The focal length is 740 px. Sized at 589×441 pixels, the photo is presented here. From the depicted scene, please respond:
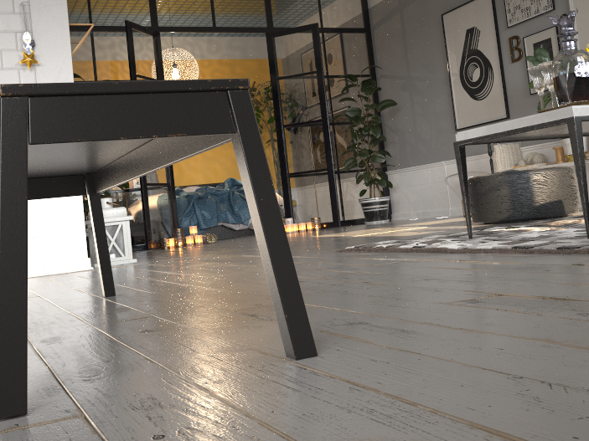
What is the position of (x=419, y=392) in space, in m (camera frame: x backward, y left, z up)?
(-0.89, -0.15, -0.20)

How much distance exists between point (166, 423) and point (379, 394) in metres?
0.25

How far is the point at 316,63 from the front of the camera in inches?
323

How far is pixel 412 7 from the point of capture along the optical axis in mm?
8127

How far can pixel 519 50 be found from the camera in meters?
6.67

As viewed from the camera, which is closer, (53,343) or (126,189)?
(53,343)

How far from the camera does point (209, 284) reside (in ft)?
8.84

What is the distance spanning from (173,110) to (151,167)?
27.1 inches

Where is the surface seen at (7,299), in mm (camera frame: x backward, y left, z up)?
(-1013, 386, -105)

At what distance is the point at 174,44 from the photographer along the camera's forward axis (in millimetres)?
10696

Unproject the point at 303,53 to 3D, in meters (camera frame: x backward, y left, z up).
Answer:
(-8.28, -0.10, 1.90)

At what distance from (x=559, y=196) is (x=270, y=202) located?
4.09 m

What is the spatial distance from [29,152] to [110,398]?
3.03 feet

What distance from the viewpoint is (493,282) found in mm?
1867

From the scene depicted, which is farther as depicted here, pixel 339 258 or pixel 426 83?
pixel 426 83

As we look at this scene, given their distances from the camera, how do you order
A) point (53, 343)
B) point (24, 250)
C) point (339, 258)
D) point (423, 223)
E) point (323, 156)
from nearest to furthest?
1. point (24, 250)
2. point (53, 343)
3. point (339, 258)
4. point (423, 223)
5. point (323, 156)

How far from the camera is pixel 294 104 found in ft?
27.4

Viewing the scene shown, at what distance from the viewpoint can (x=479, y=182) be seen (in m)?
5.05

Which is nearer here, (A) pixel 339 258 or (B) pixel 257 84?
(A) pixel 339 258

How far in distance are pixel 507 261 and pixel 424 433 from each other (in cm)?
172

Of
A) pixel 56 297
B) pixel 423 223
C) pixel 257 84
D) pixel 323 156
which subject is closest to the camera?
pixel 56 297

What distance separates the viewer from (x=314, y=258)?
3.57 m

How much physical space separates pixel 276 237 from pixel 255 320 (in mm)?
532
